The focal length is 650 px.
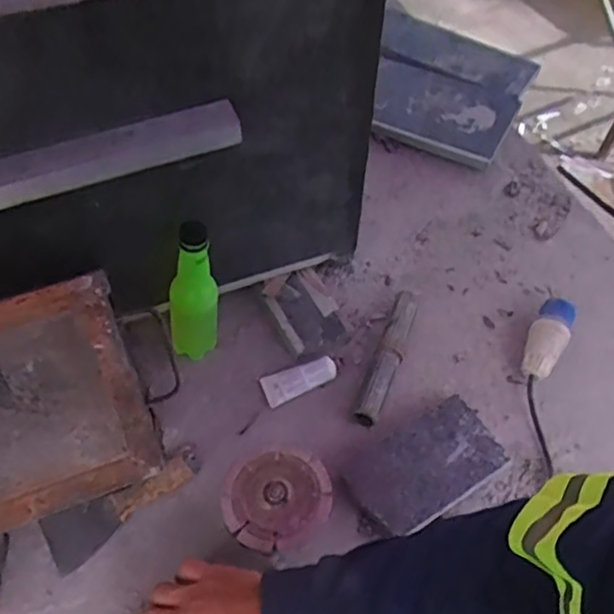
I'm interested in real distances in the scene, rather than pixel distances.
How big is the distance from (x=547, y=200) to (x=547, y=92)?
159.2 cm

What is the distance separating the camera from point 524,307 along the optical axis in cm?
88.8

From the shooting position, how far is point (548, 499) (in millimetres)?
446

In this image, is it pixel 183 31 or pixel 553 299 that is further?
pixel 553 299

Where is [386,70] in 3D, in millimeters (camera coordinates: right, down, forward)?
(140, -417, 1147)

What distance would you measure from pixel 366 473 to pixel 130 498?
0.846ft

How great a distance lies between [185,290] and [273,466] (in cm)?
23.0

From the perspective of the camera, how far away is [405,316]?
834mm

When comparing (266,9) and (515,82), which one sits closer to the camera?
(266,9)

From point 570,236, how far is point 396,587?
666 mm

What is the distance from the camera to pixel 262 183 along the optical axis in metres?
0.76

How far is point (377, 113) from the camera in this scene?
3.583 ft

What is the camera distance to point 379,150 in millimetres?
1046

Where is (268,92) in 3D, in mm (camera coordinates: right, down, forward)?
(-40, -221, 671)

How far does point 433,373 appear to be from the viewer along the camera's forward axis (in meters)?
0.81

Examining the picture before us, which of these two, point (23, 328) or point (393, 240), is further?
point (393, 240)

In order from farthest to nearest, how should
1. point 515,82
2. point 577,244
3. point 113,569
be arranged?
point 515,82, point 577,244, point 113,569

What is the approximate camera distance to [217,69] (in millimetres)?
618

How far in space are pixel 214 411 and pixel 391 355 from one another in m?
0.23

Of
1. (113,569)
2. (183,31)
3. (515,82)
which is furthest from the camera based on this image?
(515,82)

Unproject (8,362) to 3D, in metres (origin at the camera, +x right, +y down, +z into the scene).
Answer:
(-0.273, 0.051, 0.594)

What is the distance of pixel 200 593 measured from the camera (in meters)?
0.55

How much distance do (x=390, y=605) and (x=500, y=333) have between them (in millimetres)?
470
